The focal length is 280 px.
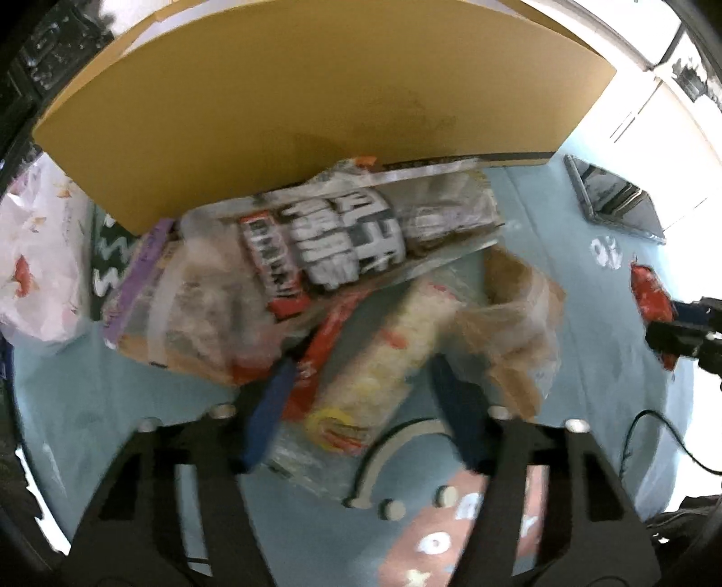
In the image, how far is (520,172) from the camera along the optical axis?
17.1cm

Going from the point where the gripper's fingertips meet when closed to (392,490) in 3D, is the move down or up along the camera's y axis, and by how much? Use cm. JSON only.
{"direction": "down", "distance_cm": 6.1}

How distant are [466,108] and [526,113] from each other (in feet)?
0.15

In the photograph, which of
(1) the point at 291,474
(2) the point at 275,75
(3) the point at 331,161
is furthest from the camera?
(3) the point at 331,161

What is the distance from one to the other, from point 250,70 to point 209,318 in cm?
9.3

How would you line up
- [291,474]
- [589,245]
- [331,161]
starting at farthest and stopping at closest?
[589,245]
[331,161]
[291,474]

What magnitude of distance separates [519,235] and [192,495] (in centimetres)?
24.6

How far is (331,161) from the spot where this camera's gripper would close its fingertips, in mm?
101

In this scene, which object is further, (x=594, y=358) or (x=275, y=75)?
(x=594, y=358)

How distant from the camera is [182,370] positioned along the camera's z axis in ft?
0.30

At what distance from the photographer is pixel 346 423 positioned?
99mm

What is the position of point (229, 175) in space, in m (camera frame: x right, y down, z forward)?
(-0.064, -0.055, 0.116)

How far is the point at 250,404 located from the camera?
77 millimetres

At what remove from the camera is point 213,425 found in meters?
0.07

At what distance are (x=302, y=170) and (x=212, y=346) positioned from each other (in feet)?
0.31

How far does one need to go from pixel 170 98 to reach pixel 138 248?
8.1 cm

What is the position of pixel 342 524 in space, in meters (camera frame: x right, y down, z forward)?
(-0.009, 0.115, 0.100)

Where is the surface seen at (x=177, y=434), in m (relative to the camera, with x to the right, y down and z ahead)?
(-0.056, 0.044, 0.063)

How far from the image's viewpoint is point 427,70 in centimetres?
8.7

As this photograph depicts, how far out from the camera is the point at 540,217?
0.16m

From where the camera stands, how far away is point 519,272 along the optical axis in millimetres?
112

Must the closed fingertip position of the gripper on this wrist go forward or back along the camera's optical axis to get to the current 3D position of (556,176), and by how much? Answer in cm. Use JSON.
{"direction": "forward", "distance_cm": 4.2}

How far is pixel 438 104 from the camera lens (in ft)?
0.35

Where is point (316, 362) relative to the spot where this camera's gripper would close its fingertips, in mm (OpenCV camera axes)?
(-18, -5, -21)

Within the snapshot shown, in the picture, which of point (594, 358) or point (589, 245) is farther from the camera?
point (589, 245)

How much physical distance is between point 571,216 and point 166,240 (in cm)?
25.7

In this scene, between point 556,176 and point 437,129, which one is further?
point 556,176
